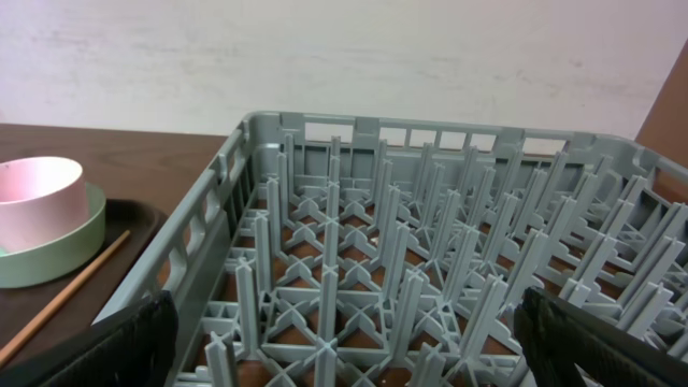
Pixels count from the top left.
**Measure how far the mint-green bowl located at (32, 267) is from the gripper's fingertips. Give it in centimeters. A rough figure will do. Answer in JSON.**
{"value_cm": 31}

